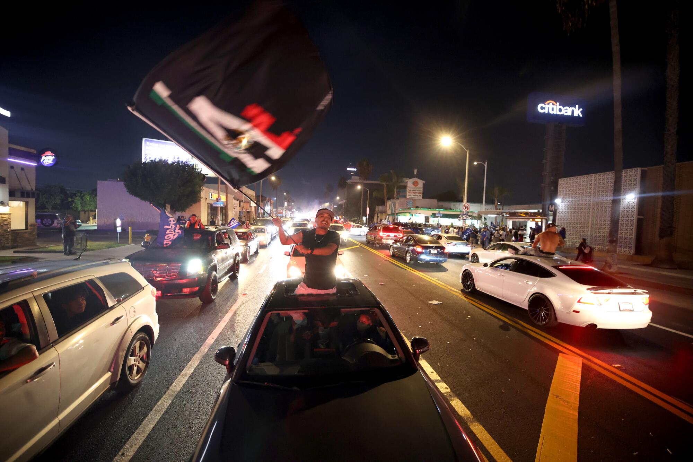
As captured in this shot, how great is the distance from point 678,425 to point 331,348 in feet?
12.5

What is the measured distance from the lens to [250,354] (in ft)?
9.02

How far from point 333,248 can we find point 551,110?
120ft

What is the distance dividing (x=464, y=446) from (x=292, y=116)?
3016 millimetres

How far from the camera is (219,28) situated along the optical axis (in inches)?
111

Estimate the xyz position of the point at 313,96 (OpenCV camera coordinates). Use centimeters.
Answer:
(-33, -133, 330)

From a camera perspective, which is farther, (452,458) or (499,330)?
(499,330)

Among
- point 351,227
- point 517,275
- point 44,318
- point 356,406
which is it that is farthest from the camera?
point 351,227

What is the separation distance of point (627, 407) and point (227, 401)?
4.43m

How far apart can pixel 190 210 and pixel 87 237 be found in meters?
14.6

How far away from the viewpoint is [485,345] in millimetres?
5742

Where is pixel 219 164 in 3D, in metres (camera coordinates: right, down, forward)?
(-1.20, -0.63, 3.16)

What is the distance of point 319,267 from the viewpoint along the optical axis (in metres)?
4.16

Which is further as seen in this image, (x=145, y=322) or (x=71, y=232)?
(x=71, y=232)

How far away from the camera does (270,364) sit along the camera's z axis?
2.73m

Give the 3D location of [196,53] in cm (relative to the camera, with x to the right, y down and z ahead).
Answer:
(-124, -147, 277)

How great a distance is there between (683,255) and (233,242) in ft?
73.4

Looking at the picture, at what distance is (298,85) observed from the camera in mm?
3219

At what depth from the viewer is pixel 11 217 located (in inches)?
704

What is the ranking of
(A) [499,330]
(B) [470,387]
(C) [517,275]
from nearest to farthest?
(B) [470,387], (A) [499,330], (C) [517,275]

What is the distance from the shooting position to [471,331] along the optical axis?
6418 mm

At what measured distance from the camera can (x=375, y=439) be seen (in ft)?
6.82

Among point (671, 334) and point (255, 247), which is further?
point (255, 247)
